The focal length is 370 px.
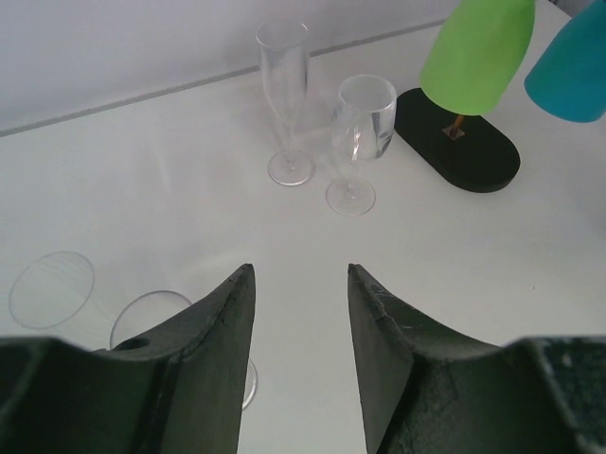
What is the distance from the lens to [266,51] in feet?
1.190

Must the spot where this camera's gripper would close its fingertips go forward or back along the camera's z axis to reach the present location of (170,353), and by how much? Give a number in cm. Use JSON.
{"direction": "back", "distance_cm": 8.5}

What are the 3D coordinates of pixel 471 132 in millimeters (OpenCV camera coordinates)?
(252, -145, 559)

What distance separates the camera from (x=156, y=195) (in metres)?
0.532

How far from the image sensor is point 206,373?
76mm

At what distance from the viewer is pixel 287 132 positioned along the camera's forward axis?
489mm

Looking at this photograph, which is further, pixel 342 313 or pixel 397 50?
pixel 397 50

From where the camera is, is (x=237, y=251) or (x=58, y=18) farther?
(x=58, y=18)

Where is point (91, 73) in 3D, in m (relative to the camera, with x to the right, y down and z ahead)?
(-0.353, -0.254, 0.599)

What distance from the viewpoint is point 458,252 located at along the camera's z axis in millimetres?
474

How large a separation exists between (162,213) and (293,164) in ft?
0.658

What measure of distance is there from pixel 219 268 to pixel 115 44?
0.405 metres

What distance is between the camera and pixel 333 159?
1.831ft

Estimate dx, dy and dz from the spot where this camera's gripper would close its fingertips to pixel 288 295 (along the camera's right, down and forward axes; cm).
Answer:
(-1.9, 6.4, 30.1)

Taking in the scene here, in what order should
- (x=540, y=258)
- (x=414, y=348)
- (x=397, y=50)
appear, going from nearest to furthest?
(x=414, y=348) < (x=540, y=258) < (x=397, y=50)

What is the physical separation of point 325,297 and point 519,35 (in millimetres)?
323

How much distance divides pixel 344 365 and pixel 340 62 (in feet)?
1.747

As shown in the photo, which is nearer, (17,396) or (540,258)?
(17,396)

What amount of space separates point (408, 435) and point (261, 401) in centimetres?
35.6

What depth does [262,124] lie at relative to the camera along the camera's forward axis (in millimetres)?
600

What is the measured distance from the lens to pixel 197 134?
592 millimetres

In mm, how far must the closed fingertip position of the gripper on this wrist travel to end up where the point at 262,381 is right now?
295

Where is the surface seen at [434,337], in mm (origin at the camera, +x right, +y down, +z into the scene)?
(27, 23, 77)

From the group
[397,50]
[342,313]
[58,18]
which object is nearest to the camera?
[342,313]

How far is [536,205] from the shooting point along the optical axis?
508 mm

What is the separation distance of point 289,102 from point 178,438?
1.307ft

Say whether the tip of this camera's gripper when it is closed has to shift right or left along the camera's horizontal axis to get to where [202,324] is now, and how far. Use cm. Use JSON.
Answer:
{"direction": "left", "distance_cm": 2.2}
